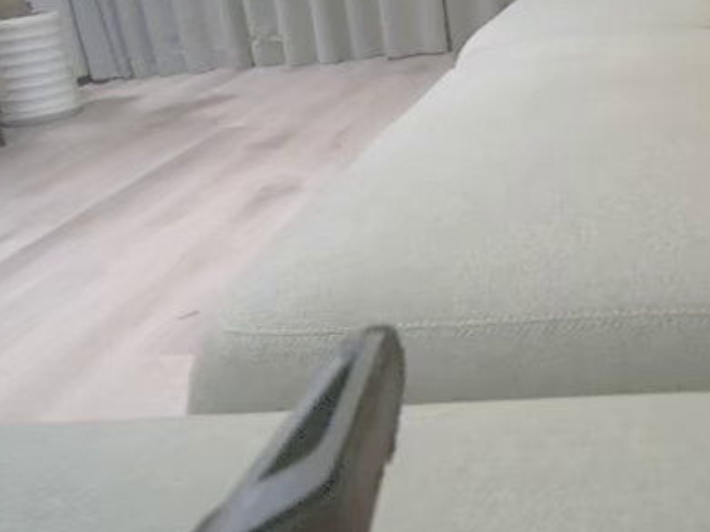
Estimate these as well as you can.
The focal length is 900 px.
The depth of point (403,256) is 0.73 m.
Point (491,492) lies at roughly 0.38 m from the camera.
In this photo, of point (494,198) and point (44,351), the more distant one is point (44,351).
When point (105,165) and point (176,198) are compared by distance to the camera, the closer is point (176,198).
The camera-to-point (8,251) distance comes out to 2.19 m.
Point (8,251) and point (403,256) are 1.66 m apart.
